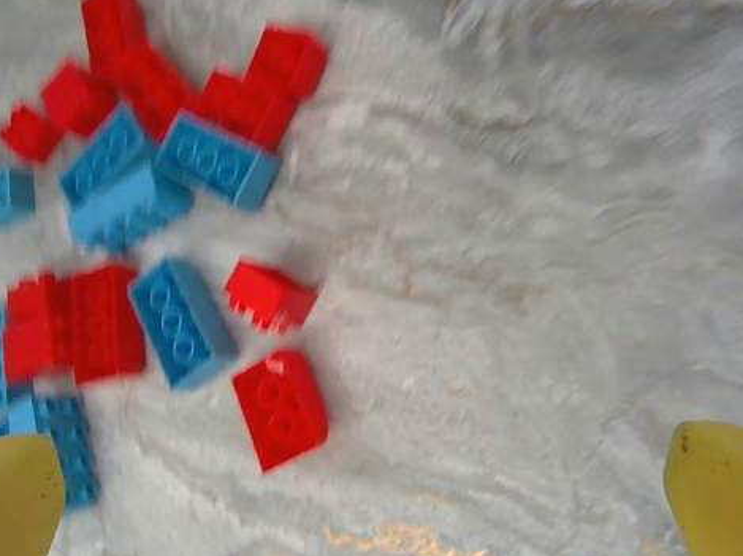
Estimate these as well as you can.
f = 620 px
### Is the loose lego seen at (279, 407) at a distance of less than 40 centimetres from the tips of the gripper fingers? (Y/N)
Y.

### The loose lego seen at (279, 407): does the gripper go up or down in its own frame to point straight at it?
Down.

